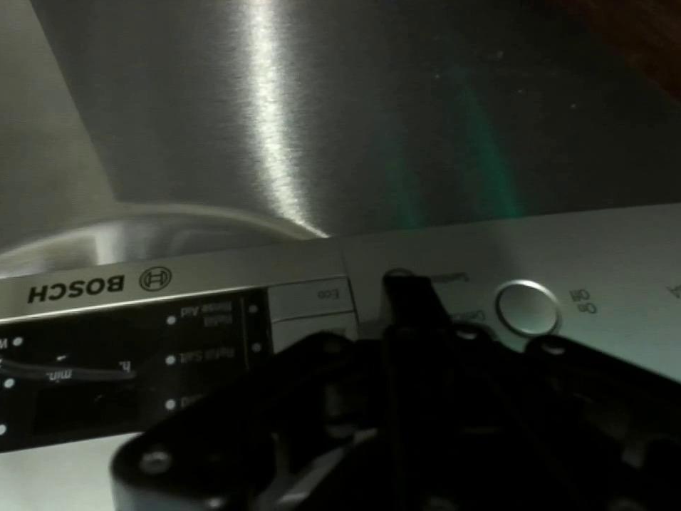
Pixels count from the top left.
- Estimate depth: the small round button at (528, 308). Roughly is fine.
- It's about 19 cm away.
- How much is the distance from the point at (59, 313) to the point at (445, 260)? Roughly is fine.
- Straight line: 14 cm.
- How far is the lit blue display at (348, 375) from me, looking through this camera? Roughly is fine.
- I can't answer that: there isn't a lit blue display in the photo.
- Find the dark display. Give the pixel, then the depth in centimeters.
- (85, 397), 16 cm
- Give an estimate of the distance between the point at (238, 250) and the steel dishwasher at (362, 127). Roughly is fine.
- Roughly 12 cm.
